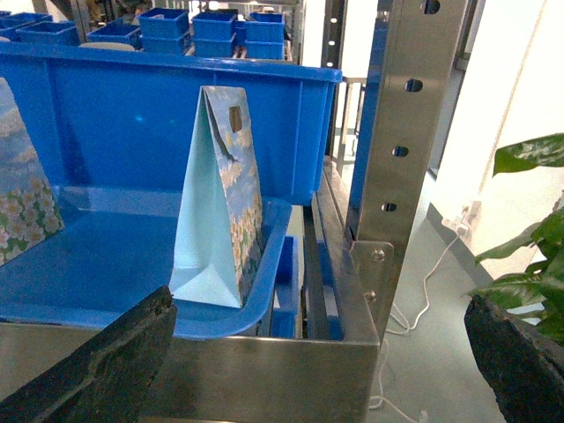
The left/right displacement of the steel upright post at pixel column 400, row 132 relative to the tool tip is 7 cm right.
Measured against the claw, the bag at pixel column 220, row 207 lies left.
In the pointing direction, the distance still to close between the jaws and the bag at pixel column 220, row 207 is 14 cm.
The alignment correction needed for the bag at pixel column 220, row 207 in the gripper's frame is 6 cm left and 4 cm down.
